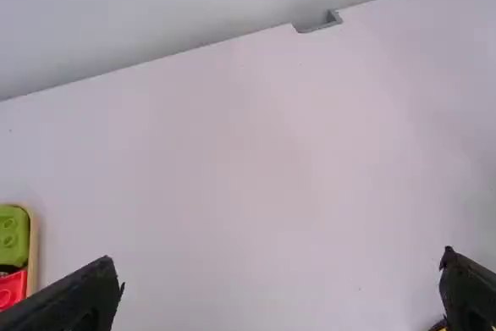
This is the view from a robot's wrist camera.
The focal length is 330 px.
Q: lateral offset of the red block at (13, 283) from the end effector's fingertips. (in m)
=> left by 0.206 m
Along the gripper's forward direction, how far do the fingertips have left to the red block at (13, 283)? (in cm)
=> 11.5 cm
